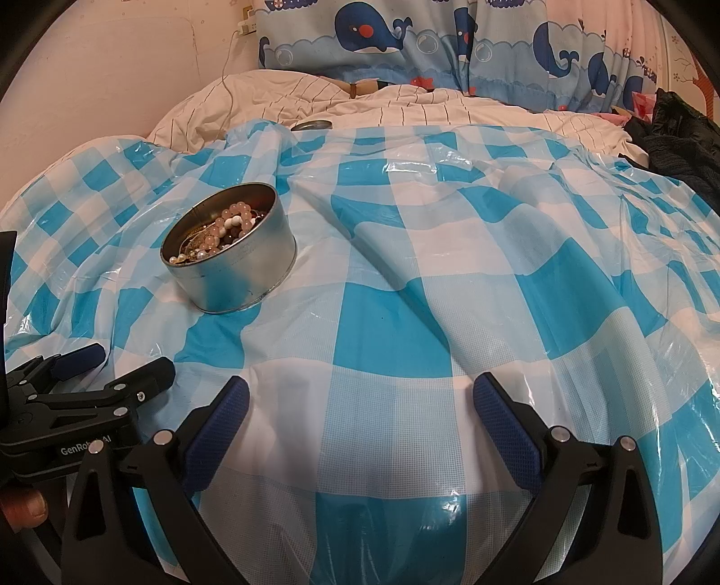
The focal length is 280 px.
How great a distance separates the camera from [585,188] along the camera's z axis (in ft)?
0.650

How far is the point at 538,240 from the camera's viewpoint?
0.147 metres

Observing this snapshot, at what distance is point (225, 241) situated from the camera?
18.7 cm

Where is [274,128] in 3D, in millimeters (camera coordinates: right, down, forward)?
(-128, -255, 335)

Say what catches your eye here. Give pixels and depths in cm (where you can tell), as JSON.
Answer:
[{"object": "whale-print curtain", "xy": [405, 40]}, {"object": "sheet", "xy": [450, 269], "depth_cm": 14.4}, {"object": "bracelet", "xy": [234, 221]}, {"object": "cable", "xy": [226, 62]}, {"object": "striped white duvet", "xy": [314, 104], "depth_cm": 66.3}]

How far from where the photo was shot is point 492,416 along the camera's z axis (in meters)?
0.089

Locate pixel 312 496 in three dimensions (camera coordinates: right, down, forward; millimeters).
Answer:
(-19, 73, 85)

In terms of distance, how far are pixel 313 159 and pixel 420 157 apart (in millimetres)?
140

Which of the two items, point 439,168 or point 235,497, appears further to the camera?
point 439,168

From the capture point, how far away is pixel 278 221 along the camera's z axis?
0.566 feet

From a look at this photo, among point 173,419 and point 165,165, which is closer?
point 173,419

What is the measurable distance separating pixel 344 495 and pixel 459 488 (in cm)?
4.3

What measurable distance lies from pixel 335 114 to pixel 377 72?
1.147ft

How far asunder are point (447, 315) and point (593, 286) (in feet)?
0.277

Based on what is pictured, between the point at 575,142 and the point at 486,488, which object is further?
the point at 575,142

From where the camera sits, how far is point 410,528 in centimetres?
7.4

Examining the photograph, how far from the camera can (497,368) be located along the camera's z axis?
11.0 centimetres

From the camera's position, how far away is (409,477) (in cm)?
8.9
